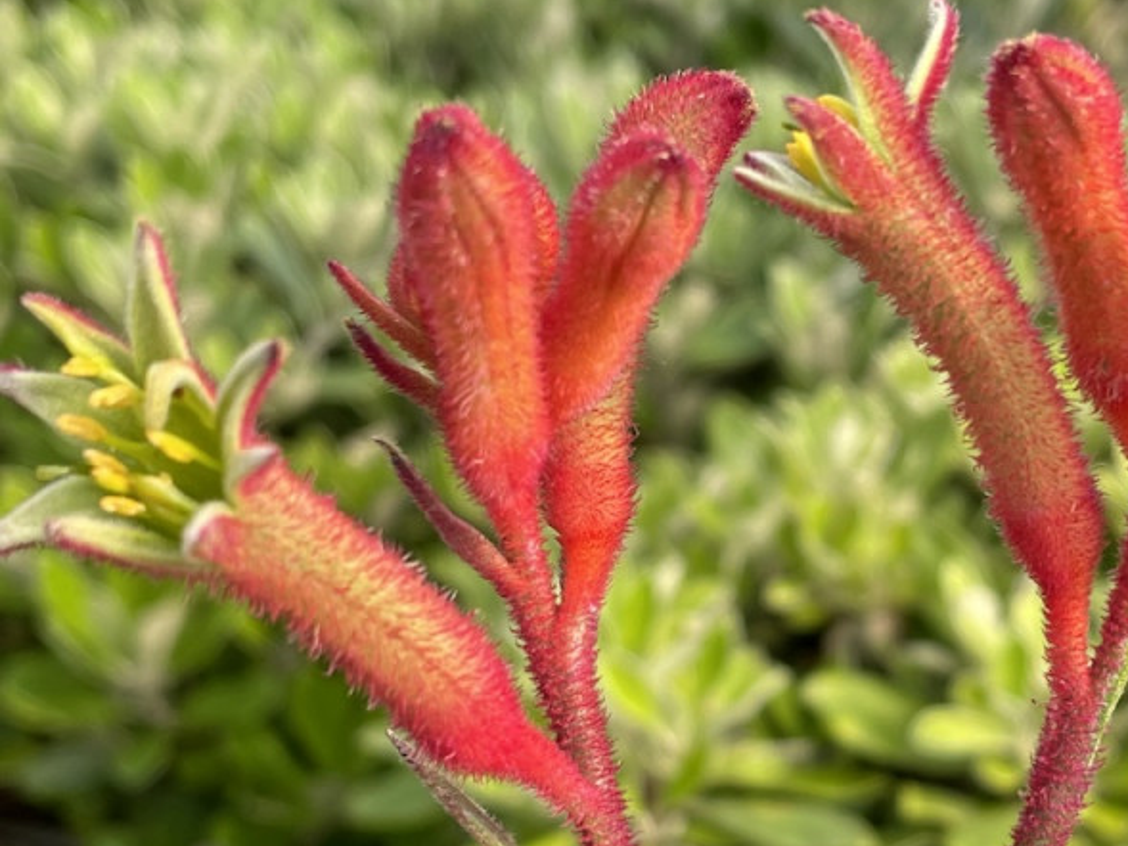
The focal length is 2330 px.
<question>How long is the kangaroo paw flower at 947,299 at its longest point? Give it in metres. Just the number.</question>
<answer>0.040</answer>
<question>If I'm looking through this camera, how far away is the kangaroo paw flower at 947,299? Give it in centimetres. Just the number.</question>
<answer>13.7</answer>
